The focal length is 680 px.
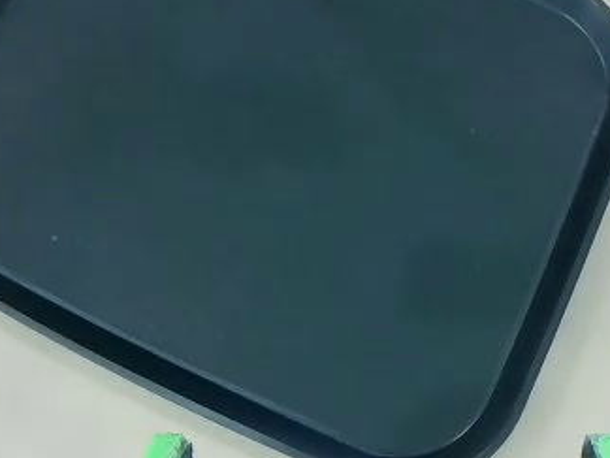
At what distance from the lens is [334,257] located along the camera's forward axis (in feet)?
1.036

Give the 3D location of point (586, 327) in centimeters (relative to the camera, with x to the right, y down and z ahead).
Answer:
(13.5, 4.6, 30.5)

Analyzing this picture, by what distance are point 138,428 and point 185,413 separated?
0.085 feet

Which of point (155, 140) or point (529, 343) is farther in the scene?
point (155, 140)

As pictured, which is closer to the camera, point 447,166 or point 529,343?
point 529,343

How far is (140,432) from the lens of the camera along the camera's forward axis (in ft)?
1.037

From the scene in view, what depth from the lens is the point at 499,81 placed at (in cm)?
32.1

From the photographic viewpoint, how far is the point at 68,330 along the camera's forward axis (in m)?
0.312

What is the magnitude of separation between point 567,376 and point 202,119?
0.710 feet

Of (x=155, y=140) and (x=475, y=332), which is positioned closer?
(x=475, y=332)

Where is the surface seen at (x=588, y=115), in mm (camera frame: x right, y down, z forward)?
(139, -58, 315)

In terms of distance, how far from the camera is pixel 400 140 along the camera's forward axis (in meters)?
0.321

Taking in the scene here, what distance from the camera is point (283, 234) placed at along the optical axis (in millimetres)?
319

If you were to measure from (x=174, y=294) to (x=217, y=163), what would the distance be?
0.216 feet

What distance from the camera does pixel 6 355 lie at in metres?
0.326

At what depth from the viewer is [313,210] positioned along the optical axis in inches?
12.58

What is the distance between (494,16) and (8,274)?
27.9cm

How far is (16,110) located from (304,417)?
0.715 feet

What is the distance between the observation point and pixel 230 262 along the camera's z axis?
31.9cm

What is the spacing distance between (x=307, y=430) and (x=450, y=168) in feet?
0.459

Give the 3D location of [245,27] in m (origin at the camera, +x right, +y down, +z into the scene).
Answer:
(-0.031, -0.102, 0.334)
